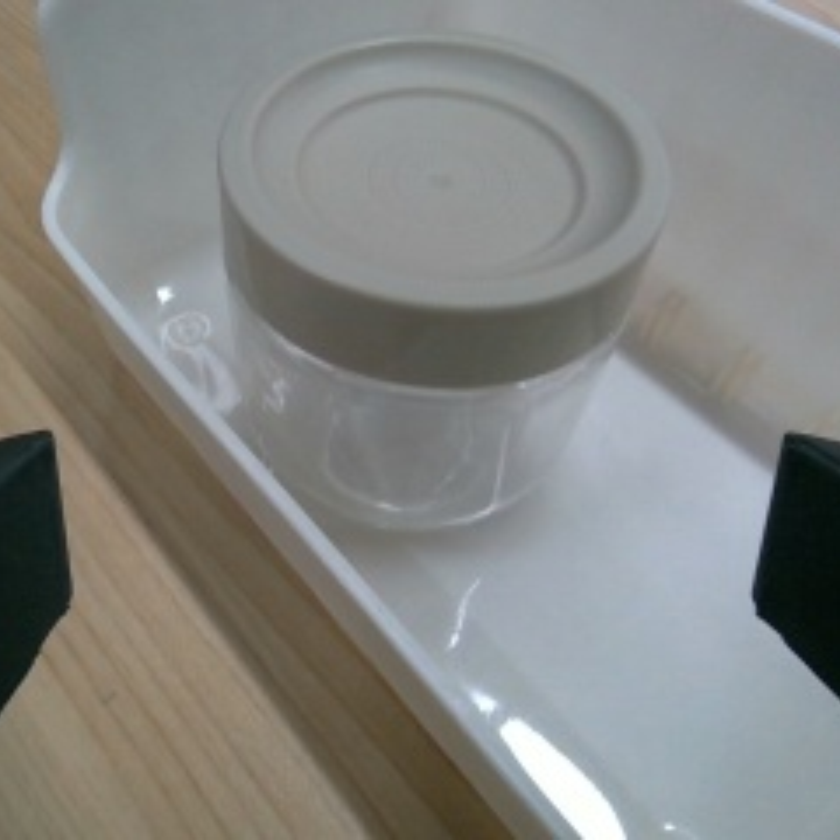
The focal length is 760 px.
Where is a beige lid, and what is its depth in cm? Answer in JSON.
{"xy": [442, 176], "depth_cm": 13.9}
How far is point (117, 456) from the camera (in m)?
0.202
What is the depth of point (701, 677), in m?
0.169
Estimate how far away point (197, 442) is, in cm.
17.7
